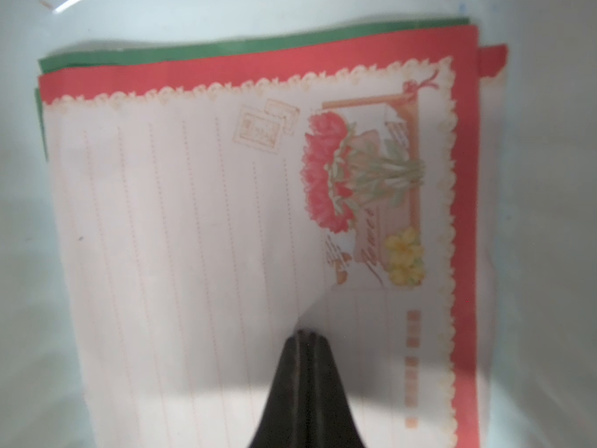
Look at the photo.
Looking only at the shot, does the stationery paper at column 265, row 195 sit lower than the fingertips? No.
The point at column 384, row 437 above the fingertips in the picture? No.
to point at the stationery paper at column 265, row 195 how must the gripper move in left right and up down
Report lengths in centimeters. Roughly 1.4 centimetres left and 4.6 centimetres up.
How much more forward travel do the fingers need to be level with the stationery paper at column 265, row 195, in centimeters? 1.3 centimetres or so.
